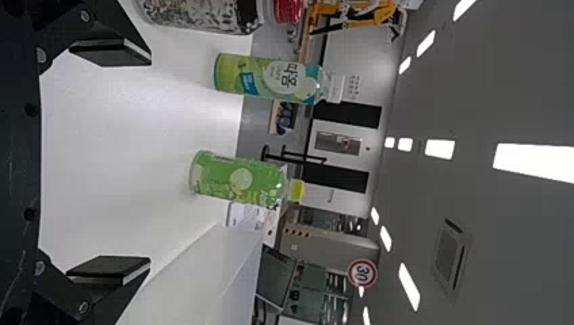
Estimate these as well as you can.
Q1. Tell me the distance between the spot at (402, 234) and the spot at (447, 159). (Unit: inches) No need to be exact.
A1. Roughly 83 in.

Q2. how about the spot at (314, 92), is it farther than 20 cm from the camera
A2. Yes.

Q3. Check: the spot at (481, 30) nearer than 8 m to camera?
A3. Yes.

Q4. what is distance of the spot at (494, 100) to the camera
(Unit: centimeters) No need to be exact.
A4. Roughly 342 cm.

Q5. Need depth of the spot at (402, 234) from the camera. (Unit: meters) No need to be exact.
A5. Roughly 5.90 m.

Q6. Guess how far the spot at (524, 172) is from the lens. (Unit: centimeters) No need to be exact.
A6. Roughly 256 cm.

